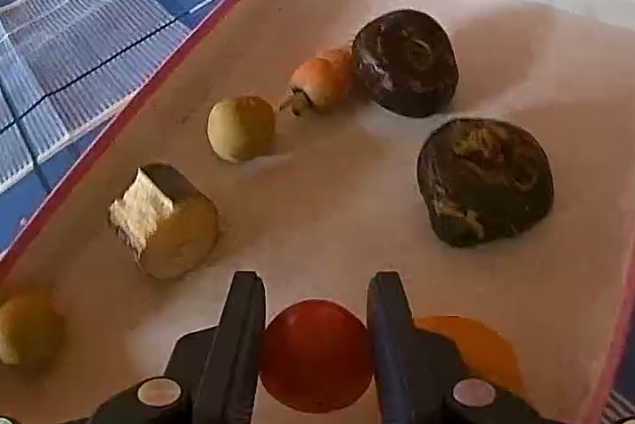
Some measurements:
Prompt: To widen the gap between the yellow-brown fruit located at 26,328 and the tan ball located at 240,128 by moving only the tan ball located at 240,128, should it be shoved right or left in the image?
Response: right

Prompt: After flipping this image so left swaps with right, is the cut chunk located at 167,221 on the left or right?
Response: right

Prompt: Is a leftward sweep from the image centre the one that risks meeting the cut chunk located at 167,221?
Response: yes

Prompt: Nudging the yellow-brown fruit located at 26,328 so it sits nearer the image's vertical centre line means moving it which way, left or right?
Response: right

